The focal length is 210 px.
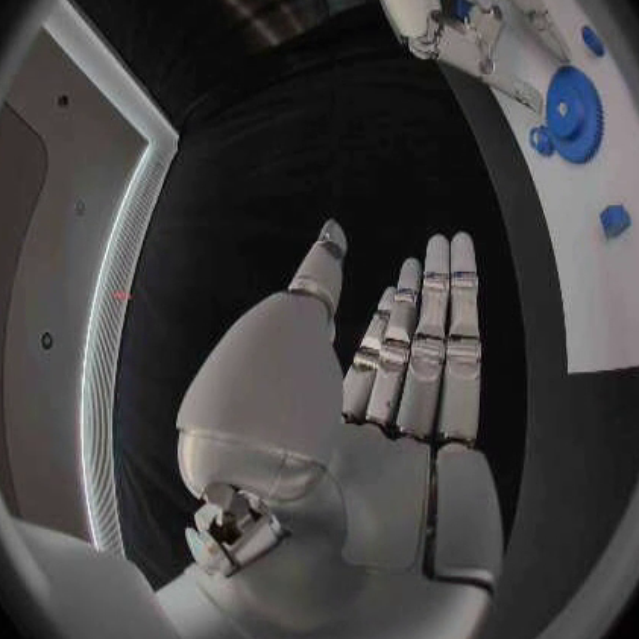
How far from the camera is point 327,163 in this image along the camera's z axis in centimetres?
71.3

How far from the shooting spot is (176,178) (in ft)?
3.604

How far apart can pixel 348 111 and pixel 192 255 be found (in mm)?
912

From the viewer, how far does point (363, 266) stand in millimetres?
585

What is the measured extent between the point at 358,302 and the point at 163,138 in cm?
178.2

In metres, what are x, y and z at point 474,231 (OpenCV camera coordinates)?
(0.466, -0.204, 0.490)

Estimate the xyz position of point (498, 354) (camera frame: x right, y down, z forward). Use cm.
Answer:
(44.8, 7.8, 39.9)

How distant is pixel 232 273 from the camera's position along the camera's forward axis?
73.4cm

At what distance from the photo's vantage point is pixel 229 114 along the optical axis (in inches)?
42.84

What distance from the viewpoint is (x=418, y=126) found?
62.3cm

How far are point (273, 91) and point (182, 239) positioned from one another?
955 mm

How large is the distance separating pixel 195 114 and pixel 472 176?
72.53 inches

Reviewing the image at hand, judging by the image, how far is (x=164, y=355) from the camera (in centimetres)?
76.0

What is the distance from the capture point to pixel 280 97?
945mm

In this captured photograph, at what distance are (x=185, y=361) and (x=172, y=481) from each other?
1.377ft

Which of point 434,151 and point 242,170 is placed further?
point 242,170

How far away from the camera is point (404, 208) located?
1.900 feet

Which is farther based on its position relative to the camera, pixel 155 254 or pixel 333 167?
pixel 155 254

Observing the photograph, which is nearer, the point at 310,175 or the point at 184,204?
the point at 310,175

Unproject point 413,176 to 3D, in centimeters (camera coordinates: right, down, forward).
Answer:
(32.4, -38.6, 59.0)

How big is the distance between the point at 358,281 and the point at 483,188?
0.499 metres
